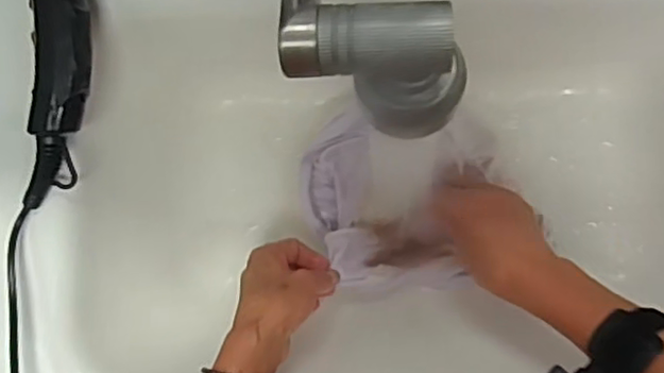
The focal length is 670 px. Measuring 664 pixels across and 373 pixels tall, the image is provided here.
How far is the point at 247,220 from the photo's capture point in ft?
2.040

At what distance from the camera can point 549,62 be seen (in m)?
0.575

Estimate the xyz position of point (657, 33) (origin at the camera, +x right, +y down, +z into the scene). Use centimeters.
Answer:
(26.6, -12.5, 52.9)

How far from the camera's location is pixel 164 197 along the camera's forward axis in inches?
22.71

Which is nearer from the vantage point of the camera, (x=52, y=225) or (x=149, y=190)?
(x=52, y=225)

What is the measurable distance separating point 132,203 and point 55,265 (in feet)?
0.259

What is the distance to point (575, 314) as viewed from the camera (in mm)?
416

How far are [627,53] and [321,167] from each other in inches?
11.05

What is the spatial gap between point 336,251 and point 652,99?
11.58 inches

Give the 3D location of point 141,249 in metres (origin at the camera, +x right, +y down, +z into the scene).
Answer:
(-0.159, 0.052, 0.570)

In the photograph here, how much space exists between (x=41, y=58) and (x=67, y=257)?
0.490 ft

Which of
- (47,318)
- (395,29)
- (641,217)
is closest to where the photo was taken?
(395,29)

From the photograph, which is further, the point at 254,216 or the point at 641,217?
the point at 254,216

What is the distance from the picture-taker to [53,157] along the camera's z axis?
0.488 meters

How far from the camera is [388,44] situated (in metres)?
0.237

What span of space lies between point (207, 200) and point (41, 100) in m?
0.173

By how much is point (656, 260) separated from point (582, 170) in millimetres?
101

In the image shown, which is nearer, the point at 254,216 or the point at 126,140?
the point at 126,140

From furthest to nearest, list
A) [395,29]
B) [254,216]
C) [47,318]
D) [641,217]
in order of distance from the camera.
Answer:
[254,216]
[641,217]
[47,318]
[395,29]

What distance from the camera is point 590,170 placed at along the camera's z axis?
596 millimetres

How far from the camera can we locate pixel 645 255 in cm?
56.1

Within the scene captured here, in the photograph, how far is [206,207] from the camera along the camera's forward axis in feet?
1.973

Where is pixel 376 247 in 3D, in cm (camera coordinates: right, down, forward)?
(4.0, 5.2, 58.2)
